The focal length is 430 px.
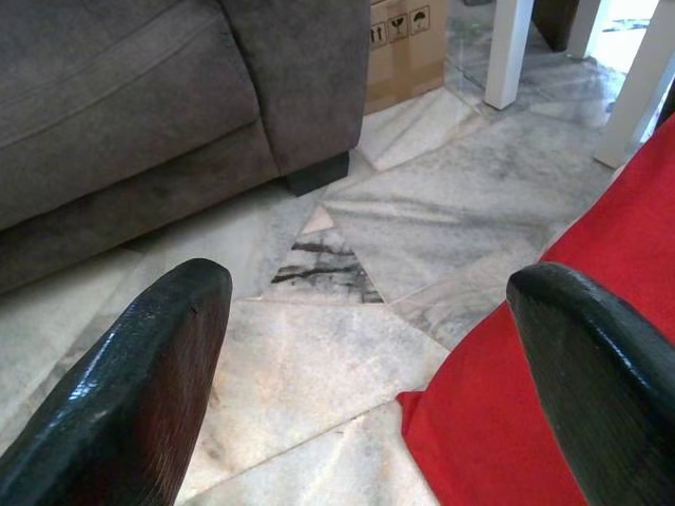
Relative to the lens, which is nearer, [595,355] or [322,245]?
[595,355]

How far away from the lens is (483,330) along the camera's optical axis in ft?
1.52

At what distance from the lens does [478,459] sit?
45.0 cm

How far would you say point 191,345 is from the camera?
75 millimetres

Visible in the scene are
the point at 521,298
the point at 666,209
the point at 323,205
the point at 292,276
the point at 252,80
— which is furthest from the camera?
the point at 323,205

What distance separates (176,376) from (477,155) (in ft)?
2.89

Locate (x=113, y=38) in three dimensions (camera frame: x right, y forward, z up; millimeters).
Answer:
(-285, 535, 268)

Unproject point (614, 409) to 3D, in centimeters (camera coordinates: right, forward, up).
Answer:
(4.2, 6.4, -2.4)

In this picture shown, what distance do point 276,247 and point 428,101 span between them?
1.679ft

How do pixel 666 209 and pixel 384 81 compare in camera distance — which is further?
pixel 384 81

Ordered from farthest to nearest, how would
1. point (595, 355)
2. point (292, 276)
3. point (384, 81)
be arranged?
point (384, 81), point (292, 276), point (595, 355)

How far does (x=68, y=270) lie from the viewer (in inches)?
33.48

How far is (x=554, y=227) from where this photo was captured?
734mm

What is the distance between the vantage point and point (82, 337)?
0.75 metres

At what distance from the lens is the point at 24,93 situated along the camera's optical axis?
526 mm

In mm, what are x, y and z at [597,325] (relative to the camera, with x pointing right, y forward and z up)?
(43, 70, -12)

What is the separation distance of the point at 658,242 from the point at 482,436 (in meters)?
0.26

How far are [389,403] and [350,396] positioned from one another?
57 millimetres

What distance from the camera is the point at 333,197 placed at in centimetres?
86.1

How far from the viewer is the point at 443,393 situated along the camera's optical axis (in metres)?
0.50

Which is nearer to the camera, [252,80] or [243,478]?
[243,478]

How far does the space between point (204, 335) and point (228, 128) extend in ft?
2.10

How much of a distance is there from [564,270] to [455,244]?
0.68 metres
